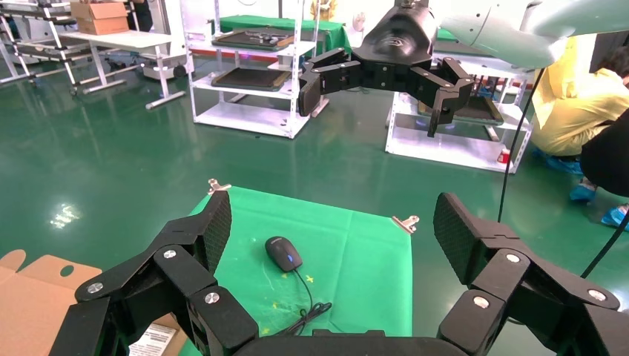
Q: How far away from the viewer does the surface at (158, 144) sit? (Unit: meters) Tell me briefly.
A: The distance from the camera to the surface at (158, 144) is 2.266 meters.
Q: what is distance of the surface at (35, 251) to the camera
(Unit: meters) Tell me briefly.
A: Relative to the camera, the surface at (35, 251) sits at a depth of 1.399 meters.
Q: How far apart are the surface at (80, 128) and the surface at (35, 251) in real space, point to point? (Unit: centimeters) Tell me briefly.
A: The distance from the surface at (80, 128) to the surface at (35, 251) is 134.4 centimeters.
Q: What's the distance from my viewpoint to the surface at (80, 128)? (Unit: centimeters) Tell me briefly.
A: The distance from the camera to the surface at (80, 128) is 240.7 centimeters.
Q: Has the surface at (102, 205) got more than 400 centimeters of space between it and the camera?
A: Nope.
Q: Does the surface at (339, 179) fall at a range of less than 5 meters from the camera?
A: Yep.
